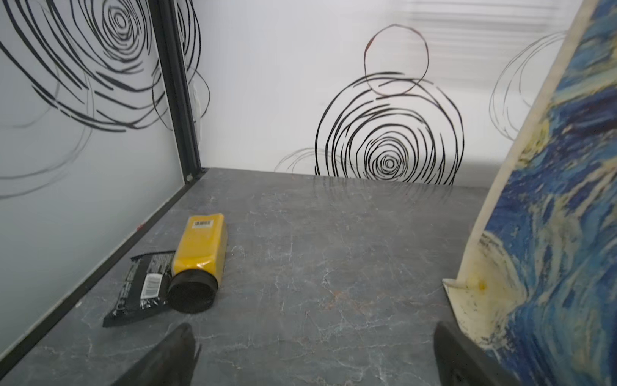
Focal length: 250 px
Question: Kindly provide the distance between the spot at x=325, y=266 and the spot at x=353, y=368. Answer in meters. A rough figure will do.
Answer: 0.11 meters

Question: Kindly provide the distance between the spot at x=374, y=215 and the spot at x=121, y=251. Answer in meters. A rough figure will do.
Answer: 0.37 meters

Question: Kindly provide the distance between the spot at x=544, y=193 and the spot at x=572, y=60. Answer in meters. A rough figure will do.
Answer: 0.08 meters

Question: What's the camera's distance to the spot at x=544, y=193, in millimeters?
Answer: 173 millimeters

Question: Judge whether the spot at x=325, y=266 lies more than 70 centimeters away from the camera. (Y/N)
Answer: N

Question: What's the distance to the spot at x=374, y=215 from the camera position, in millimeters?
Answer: 409 millimeters

